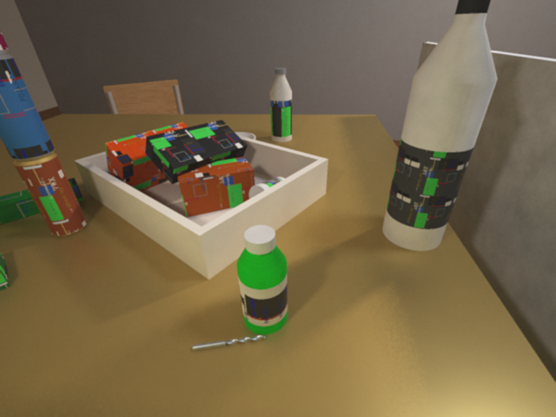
**Determine whether the box @ (216,186) is located at a distance greater than 38 centimetres from the camera.
A. No
B. Yes**
B

**Is the gap between the camera and pixel (296,124) smaller than 60 centimetres?
A. Yes
B. No**
B

**Report the depth value at the bottle @ (281,108).
A. 41.6 centimetres
B. 80.6 centimetres
C. 302.9 centimetres
D. 156.3 centimetres**
B

**pixel (447,90) further than 20 centimetres from cam
A. No
B. Yes**
B

